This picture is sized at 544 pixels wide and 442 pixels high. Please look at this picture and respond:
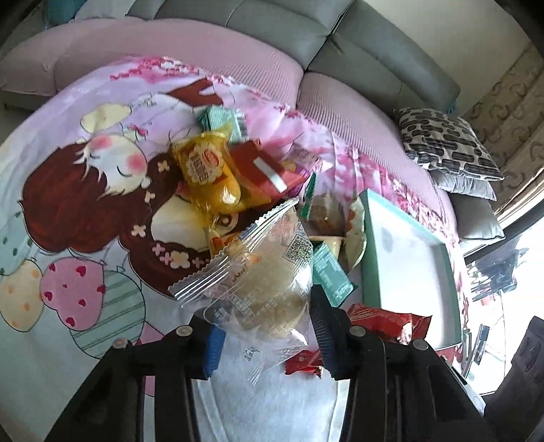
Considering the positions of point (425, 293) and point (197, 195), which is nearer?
point (197, 195)

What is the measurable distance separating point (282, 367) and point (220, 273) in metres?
0.125

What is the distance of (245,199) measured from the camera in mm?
187

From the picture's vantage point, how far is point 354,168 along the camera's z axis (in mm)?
372

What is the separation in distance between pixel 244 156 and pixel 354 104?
58.5 centimetres

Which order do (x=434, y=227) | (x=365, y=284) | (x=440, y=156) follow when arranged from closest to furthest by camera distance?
(x=365, y=284) < (x=434, y=227) < (x=440, y=156)

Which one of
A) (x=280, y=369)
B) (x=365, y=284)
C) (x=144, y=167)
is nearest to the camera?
(x=280, y=369)

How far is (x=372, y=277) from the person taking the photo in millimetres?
230

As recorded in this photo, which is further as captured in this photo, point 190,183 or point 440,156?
point 440,156

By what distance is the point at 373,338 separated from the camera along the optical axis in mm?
68

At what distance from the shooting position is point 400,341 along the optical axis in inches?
3.95

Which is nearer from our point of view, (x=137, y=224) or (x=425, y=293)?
(x=137, y=224)

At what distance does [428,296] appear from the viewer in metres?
0.302

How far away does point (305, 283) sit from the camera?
0.351ft

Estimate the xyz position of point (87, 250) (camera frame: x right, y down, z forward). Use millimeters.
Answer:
(-149, 21, 129)

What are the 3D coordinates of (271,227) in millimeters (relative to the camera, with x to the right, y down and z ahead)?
(0, 3, 111)

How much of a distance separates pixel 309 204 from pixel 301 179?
0.097 ft

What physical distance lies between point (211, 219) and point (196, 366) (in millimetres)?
135

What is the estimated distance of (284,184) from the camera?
0.710 feet

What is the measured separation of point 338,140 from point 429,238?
0.281 m

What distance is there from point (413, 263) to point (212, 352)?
0.372 m

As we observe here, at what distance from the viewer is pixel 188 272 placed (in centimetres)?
16.6

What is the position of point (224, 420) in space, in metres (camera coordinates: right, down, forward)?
(-0.036, 0.153, 0.114)
